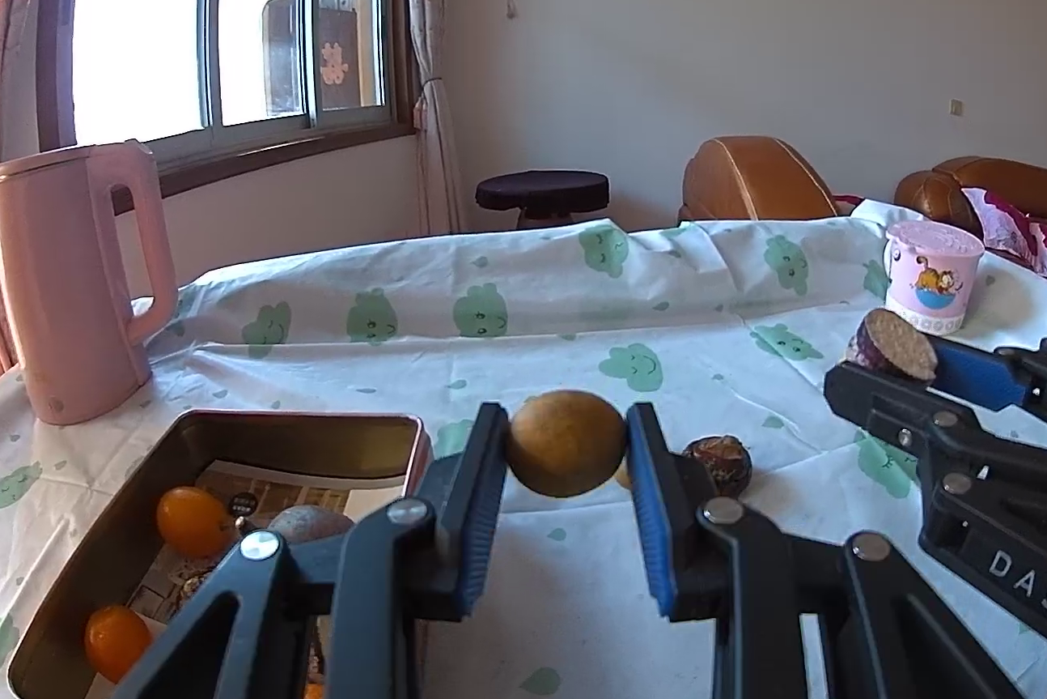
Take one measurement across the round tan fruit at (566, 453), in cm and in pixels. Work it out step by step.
Physical span ≈ 2.5 cm
Edge pixels: (566, 389), (566, 497)
Span in pixels = 497 - 389 = 108 px
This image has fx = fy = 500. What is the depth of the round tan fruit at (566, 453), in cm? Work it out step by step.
Distance from the camera = focal length * physical span / span in pixels = 500 * 2.5 / 108 = 11.6 cm
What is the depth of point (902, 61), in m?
1.995
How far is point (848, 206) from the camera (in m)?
1.447
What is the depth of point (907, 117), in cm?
209.8
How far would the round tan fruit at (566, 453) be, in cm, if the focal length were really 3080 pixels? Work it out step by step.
Distance from the camera = focal length * physical span / span in pixels = 3080 * 2.5 / 108 = 71.3 cm
